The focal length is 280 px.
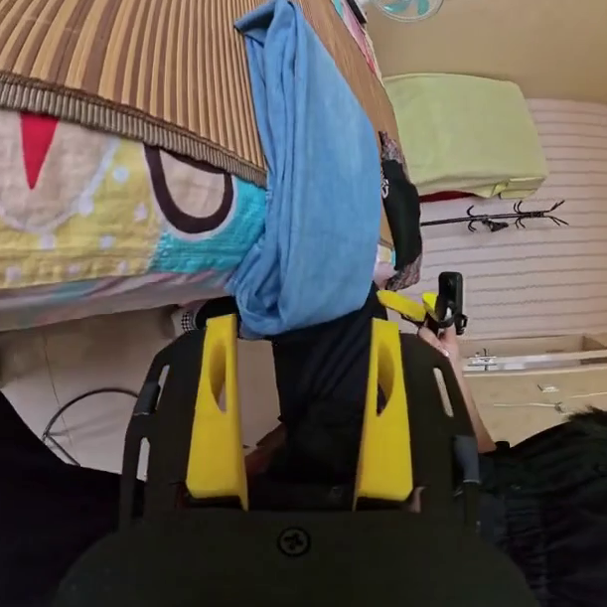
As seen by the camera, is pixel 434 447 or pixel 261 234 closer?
pixel 434 447

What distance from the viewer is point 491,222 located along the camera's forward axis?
6.292ft

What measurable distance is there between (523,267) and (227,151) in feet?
8.569

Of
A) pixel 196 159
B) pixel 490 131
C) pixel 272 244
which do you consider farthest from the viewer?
pixel 490 131

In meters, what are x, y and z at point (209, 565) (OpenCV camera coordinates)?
(-0.019, 0.050, 0.037)

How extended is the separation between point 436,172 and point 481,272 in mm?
941

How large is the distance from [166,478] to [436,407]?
0.264ft

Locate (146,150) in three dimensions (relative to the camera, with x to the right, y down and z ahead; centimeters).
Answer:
(-8.9, -8.8, 13.3)

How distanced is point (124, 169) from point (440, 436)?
182mm

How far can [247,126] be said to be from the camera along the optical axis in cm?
21.2

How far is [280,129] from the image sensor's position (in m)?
0.221

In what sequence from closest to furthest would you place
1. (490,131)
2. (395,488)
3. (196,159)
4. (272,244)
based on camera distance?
1. (395,488)
2. (196,159)
3. (272,244)
4. (490,131)

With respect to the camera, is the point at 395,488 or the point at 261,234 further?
the point at 261,234

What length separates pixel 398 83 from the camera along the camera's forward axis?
170.6 centimetres

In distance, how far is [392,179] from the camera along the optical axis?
0.831 meters

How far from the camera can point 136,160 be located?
5.04 inches

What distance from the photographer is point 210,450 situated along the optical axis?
0.216ft

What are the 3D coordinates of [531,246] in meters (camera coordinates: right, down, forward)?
(1.924, -0.517, 1.881)

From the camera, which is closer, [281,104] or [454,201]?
[281,104]

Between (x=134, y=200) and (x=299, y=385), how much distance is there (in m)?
0.390

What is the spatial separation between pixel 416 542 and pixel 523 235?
2.677 metres

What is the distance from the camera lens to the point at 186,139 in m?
0.154

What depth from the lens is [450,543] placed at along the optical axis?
39 mm
